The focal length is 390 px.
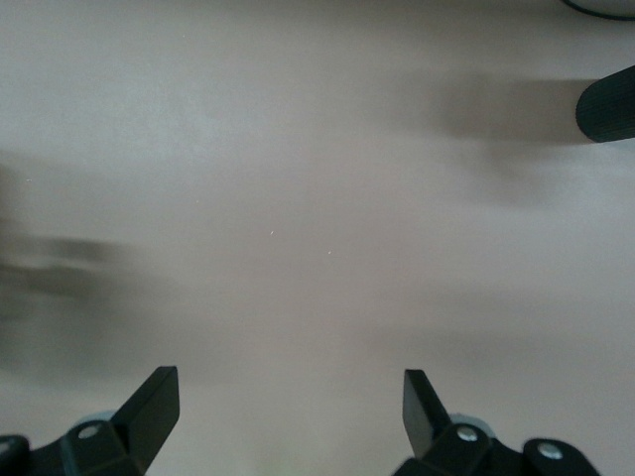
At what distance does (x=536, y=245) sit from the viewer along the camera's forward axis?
2.025 feet

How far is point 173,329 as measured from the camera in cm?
65.4

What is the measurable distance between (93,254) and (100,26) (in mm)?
361

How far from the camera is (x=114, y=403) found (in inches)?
26.63

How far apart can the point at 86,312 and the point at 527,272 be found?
0.743m

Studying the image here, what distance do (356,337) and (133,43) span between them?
58.9 centimetres

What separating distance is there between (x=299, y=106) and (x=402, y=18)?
20.3cm

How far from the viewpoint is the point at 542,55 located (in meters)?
0.576

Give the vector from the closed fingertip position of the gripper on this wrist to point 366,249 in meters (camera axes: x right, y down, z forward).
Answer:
(0.086, -0.044, 0.462)

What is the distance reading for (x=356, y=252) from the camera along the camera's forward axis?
0.627 meters

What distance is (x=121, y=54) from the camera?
0.592 metres

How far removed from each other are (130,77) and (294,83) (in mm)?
258

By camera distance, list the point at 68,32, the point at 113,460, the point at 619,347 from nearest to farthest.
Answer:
1. the point at 113,460
2. the point at 68,32
3. the point at 619,347

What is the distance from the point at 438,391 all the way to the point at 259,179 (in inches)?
18.39

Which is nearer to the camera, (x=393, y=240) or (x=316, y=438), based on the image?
(x=393, y=240)

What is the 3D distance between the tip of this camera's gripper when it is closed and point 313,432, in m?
0.583

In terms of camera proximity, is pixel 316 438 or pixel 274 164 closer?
pixel 274 164

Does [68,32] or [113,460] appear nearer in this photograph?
[113,460]

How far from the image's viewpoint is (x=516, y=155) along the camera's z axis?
0.598 m

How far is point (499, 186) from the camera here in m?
0.606

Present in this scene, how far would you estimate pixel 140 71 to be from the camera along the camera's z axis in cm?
59.5

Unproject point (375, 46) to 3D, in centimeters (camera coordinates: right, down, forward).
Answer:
(8.4, -29.5, 58.1)

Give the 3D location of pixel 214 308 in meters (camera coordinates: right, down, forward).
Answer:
(-0.177, 0.117, 0.647)

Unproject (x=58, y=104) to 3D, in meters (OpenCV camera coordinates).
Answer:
(-0.417, -0.215, 0.606)

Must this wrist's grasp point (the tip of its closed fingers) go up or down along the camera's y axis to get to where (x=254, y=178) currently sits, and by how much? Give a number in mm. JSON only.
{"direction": "up", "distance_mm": 157}

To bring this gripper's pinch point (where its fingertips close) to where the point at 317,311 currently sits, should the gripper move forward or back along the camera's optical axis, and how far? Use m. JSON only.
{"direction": "forward", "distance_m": 0.479}

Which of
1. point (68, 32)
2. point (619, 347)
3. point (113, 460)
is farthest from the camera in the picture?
point (619, 347)
